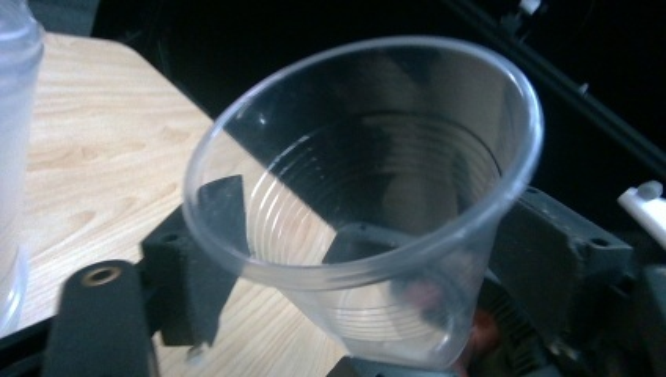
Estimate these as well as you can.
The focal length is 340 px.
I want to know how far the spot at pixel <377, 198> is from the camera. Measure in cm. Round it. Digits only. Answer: 14
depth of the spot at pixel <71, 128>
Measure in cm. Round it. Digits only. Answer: 31
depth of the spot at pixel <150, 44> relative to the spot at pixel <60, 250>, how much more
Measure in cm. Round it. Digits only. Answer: 102
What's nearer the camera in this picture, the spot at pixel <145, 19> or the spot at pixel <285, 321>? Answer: spot at pixel <285, 321>
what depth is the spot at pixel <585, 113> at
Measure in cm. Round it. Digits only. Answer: 67
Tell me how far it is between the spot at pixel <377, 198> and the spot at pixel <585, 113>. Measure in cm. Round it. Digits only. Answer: 73
